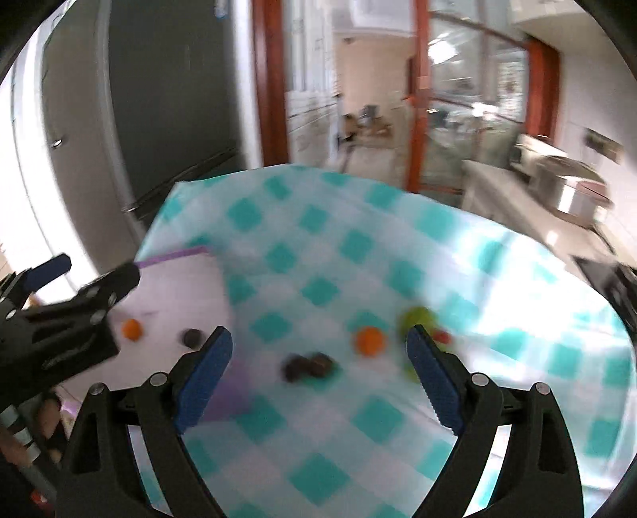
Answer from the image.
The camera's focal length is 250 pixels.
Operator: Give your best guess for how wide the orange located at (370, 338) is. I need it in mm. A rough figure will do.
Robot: approx. 51 mm
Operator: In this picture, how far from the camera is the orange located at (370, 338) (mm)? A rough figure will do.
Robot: approx. 383 mm
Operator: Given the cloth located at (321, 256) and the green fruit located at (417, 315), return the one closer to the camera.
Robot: the green fruit
